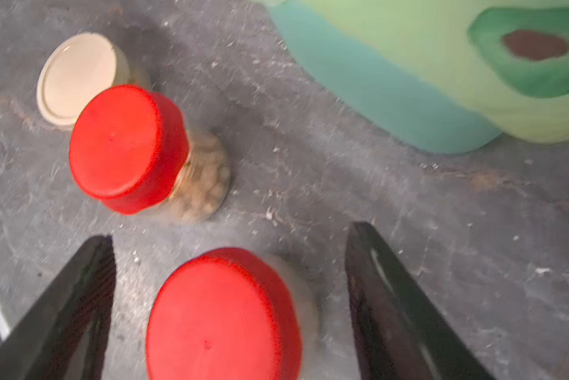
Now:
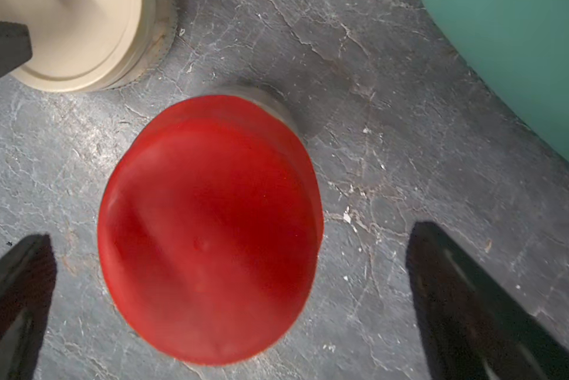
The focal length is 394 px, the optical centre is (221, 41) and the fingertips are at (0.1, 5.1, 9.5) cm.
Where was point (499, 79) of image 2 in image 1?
[356, 102]
